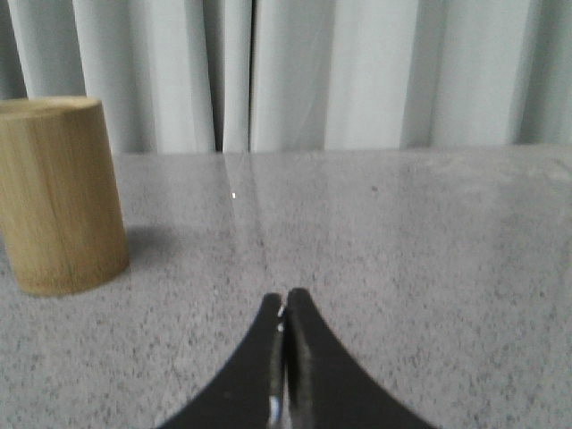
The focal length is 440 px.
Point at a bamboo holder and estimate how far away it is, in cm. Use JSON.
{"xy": [62, 196], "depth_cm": 28.4}
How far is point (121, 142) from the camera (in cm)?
69.4
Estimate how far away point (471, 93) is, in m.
0.684
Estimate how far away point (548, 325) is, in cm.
26.9
